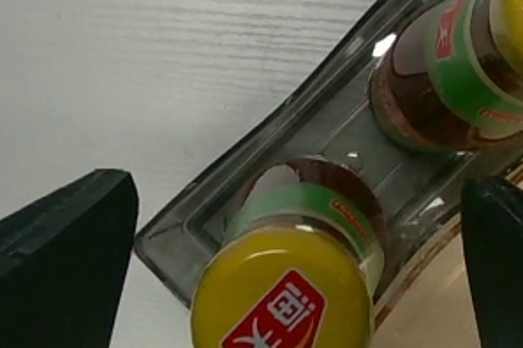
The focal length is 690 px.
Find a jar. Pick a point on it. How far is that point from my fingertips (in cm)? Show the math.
Where the fingertips would meet: at (294, 187), depth ≈ 14.9 cm
Jar: at (282, 317), depth ≈ 12.0 cm
Forward = object depth - fingertip depth = 12.0 - 14.9 = -2.9 cm
Right of the fingertips ≈ -0.1 cm
Down from the fingertips ≈ 1.9 cm
Distance = √(forward² + right² + down²) = √((-2.9)² + (-0.1)² + 1.9²) = 3.5 cm
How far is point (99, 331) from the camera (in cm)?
12.8
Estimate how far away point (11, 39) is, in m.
0.317
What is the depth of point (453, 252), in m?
0.308
